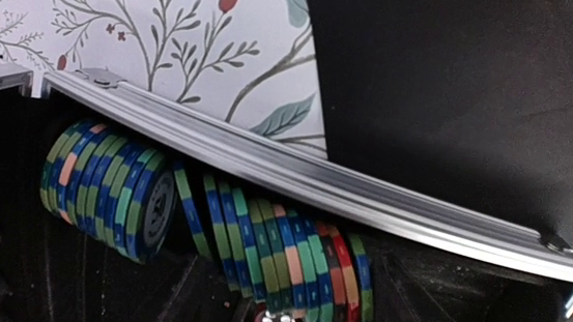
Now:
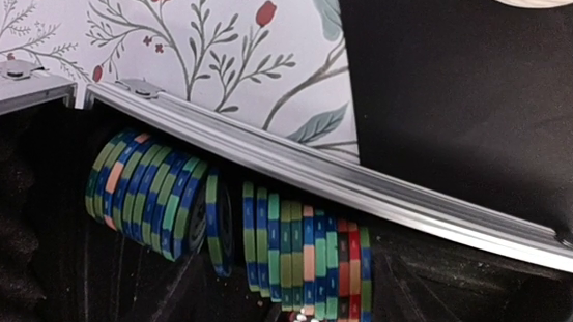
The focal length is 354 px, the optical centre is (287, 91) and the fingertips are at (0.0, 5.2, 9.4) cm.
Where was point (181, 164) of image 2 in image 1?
[136, 155]
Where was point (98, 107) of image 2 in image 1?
[55, 96]
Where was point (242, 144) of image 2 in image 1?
[208, 140]
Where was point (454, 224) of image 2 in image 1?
[436, 229]
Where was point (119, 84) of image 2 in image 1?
[78, 73]
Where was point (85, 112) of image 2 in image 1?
[42, 101]
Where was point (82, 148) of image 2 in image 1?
[40, 139]
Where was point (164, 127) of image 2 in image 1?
[123, 120]
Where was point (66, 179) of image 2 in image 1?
[25, 172]
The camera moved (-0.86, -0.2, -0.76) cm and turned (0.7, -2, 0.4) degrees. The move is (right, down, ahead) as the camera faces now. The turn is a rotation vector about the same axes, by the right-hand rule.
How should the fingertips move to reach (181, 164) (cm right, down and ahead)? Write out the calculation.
Same point in image 1: (136, 155)
Lens distortion: too large to triangulate
Depth by eye ≈ 10.9 cm
Right of the camera = (x - centre x) · depth / focal length = (181 - 287) · 10.9 / 354 = -3.3 cm
Down from the camera = (y - centre y) · depth / focal length = (164 - 91) · 10.9 / 354 = 2.2 cm
Offset = (right, down, depth) - fingertips = (-3.3, 2.2, 10.9) - (0.0, 5.2, 9.4) = (-3.3, -3.0, 1.5) cm
Between the fingers? no
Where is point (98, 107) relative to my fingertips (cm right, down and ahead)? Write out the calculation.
Same point in image 1: (55, 96)
Lens distortion: too large to triangulate
Depth by eye ≈ 11.4 cm
Right of the camera ≈ -6.7 cm
Down from the camera ≈ 0.5 cm
Offset = (right, down, depth) - fingertips = (-6.7, 0.5, 11.4) - (0.0, 5.2, 9.4) = (-6.7, -4.7, 2.0) cm
Between the fingers? no
